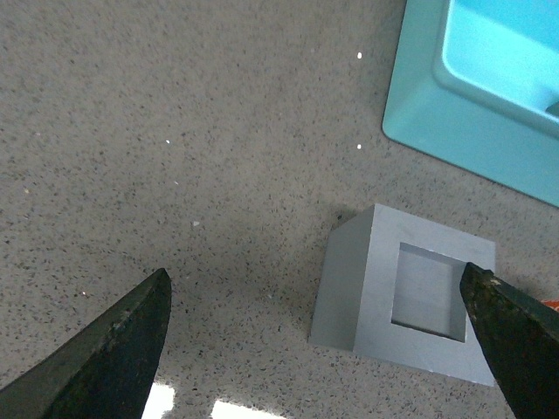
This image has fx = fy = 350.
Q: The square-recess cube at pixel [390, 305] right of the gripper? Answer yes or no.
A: Yes.
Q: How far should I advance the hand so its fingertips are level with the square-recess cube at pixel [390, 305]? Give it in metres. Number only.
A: 0.065
